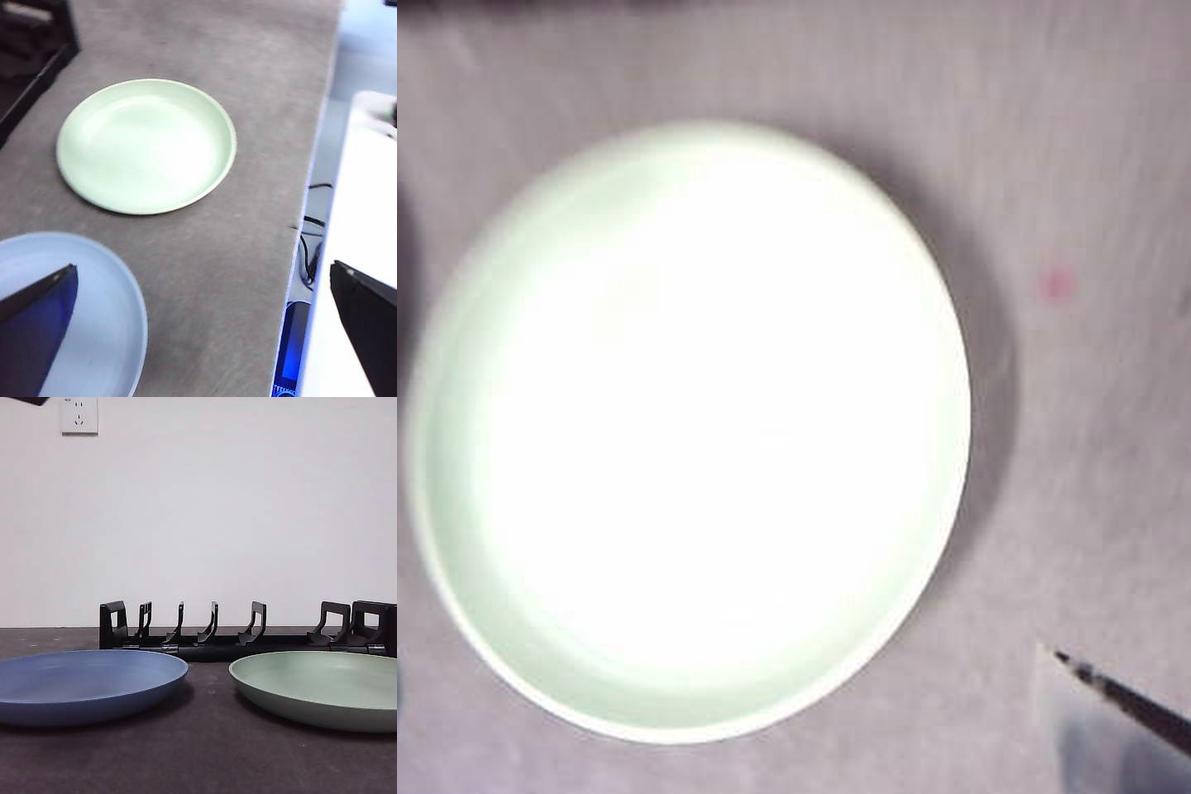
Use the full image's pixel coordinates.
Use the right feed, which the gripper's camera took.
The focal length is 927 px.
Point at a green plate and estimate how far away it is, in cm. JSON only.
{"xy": [693, 423], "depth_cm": 32.6}
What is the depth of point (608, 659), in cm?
33.0
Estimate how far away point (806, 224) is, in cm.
31.7
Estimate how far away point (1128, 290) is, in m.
0.278
